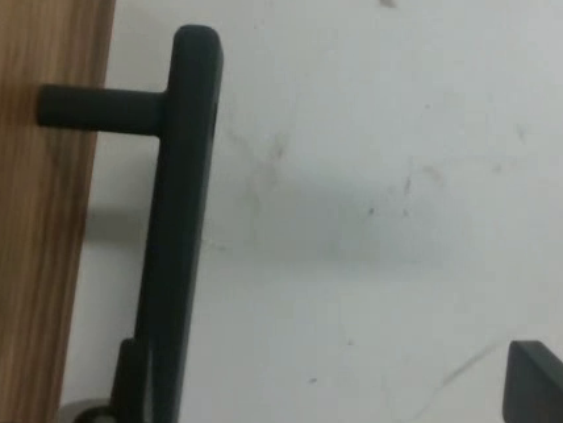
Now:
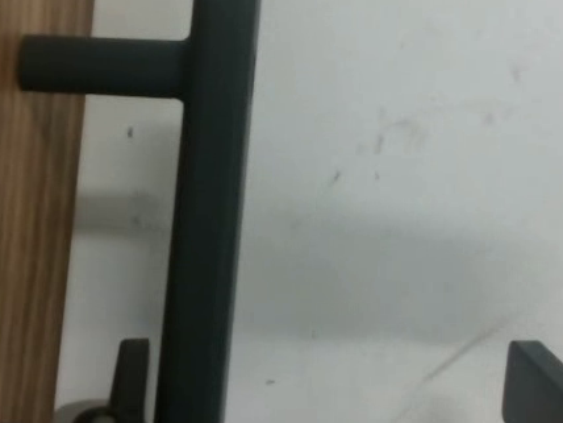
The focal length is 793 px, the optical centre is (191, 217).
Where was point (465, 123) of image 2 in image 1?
[478, 171]
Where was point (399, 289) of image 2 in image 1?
[422, 306]
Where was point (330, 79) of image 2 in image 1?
[367, 131]
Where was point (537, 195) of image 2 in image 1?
[537, 232]
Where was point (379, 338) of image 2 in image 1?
[405, 346]
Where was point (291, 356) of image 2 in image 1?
[330, 360]
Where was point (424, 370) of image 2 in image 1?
[442, 374]
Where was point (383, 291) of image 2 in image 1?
[408, 308]
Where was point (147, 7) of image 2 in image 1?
hidden
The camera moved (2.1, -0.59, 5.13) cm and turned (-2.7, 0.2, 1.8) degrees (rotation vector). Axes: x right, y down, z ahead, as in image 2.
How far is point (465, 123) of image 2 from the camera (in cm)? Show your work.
In image 1: (478, 171)
Lens distortion: small
With the camera's turn undone = (478, 171) rotated by (2.7, -0.2, -1.8) degrees = (474, 124)
Parallax in x = 474 − 465 = 9 px, too small to triangulate
Depth by eye ≈ 24.3 cm
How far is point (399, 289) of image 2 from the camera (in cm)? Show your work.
In image 1: (422, 306)
Lens distortion: small
With the camera's turn undone = (422, 306) rotated by (2.7, -0.2, -1.8) degrees = (420, 261)
Parallax in y = 261 − 289 = -28 px
Pixels from centre = 261 − 217 = 44 px
Depth = (focal length × move down − pixels from centre × move ahead) ÷ parallax = (793 × (-0.59) − 44 × 5.13) ÷ (-28) = (-467.87 − 225.72) ÷ (-28) = -693.59 ÷ (-28) = 24.8 cm
